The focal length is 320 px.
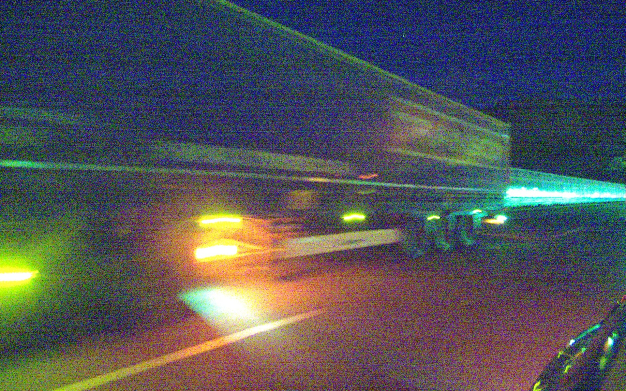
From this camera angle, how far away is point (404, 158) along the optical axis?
22.8 ft

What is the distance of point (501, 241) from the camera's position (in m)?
10.2

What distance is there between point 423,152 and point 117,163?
6217 millimetres

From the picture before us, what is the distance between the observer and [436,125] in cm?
787

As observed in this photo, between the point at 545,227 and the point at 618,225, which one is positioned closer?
the point at 545,227

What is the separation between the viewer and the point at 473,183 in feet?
30.3

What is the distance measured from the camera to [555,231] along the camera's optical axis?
42.9 feet

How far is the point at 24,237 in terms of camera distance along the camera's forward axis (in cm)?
350

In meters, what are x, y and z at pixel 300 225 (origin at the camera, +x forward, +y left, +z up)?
(5.95, 0.15, -0.60)

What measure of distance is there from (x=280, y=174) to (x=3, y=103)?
119 inches

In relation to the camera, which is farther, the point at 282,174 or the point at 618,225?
the point at 618,225

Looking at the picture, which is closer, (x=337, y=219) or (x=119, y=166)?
(x=119, y=166)

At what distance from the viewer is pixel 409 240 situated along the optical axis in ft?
24.1

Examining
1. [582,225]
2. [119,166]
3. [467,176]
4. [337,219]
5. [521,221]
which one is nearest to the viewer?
[119,166]

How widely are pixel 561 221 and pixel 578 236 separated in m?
7.96

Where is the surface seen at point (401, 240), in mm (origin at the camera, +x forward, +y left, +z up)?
(7269, -2088, -1048)

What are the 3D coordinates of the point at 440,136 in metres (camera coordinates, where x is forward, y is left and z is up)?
(8.01, -3.28, 1.32)

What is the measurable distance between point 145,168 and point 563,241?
1225cm

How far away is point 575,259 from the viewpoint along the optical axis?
24.9 ft

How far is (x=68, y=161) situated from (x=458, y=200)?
27.4ft

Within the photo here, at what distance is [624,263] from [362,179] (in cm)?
624

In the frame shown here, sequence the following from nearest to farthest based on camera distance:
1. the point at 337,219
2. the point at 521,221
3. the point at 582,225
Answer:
the point at 337,219
the point at 582,225
the point at 521,221

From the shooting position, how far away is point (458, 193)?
8580mm
